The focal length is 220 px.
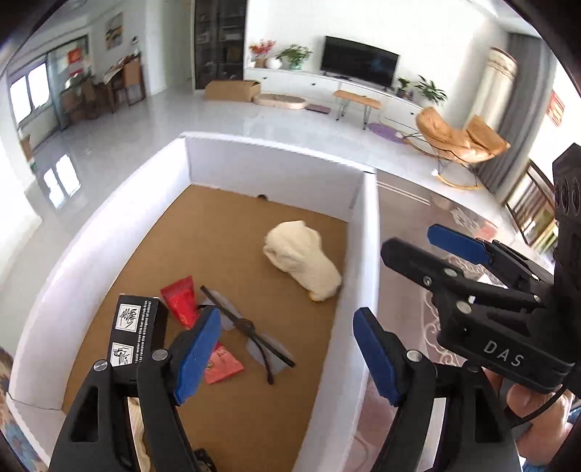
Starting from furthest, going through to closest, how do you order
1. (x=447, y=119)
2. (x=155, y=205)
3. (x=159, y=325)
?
1. (x=447, y=119)
2. (x=155, y=205)
3. (x=159, y=325)

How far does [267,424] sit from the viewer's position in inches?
7.01

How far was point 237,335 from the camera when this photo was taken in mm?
232

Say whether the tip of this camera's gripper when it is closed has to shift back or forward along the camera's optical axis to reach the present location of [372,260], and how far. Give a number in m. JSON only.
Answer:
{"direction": "forward", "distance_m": 0.053}

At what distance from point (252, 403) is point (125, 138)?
8.834 feet

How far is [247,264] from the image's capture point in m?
0.292

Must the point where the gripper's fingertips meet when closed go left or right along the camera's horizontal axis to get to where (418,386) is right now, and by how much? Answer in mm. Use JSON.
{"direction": "right", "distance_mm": 46}

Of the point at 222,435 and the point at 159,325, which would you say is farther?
the point at 159,325

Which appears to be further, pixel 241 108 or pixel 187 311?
pixel 241 108

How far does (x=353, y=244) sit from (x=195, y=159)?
11.54 inches

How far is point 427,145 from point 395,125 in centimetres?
56.4

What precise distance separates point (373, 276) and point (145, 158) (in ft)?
6.384

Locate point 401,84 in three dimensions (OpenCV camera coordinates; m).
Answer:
(1.397, -1.989, 1.826)

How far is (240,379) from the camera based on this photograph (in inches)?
8.00

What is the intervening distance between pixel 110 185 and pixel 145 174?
152.6 centimetres

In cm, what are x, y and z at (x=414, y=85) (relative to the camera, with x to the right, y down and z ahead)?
(155.6, -198.5, 176.4)

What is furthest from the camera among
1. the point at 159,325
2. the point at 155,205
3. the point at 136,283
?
the point at 155,205

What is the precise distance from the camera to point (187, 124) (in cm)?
185.8

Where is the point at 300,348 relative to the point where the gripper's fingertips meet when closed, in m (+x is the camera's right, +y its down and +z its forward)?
(0.018, 0.072, 0.101)

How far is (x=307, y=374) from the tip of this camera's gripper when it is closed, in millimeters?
131

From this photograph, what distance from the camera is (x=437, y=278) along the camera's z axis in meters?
0.089

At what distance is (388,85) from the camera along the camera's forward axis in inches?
75.59

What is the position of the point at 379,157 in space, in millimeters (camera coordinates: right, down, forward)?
(805, -796, 1659)

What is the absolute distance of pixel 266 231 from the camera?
328mm

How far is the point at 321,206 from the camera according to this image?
1.146 ft

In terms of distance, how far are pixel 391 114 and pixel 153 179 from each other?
2.740 m

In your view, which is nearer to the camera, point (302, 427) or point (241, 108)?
point (302, 427)
